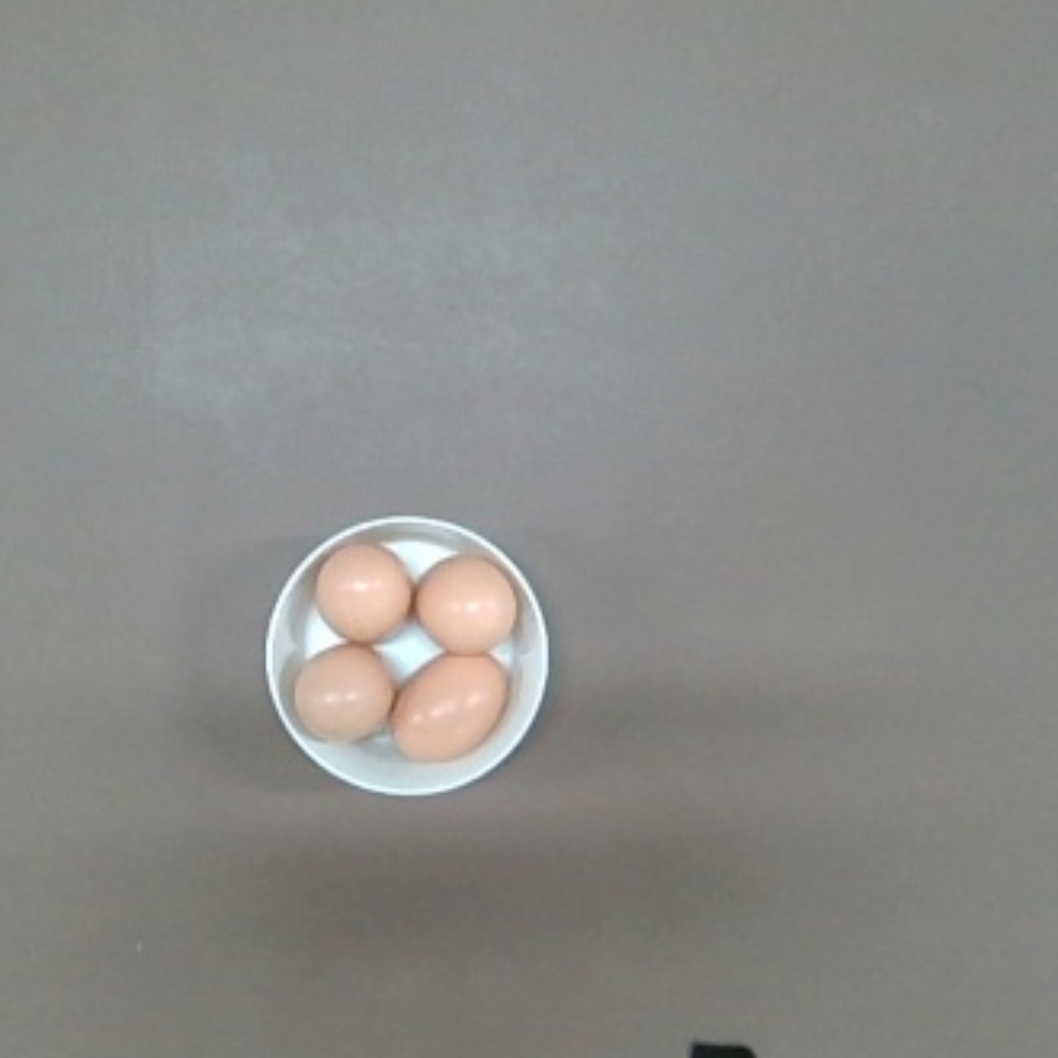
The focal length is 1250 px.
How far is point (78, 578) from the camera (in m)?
0.567
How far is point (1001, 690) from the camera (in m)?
0.568
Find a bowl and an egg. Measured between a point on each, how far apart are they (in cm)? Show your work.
Bowl: at (418, 540), depth: about 54.3 cm
Egg: at (447, 710), depth: about 51.8 cm
Offset across the image: about 7.3 cm
Depth offset = 54.3 - 51.8 = 2.5 cm
Total distance = sqrt(offset across the image^2 + depth offset^2) = sqrt(7.3^2 + 2.5^2) = 7.7 cm
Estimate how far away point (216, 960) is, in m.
0.587
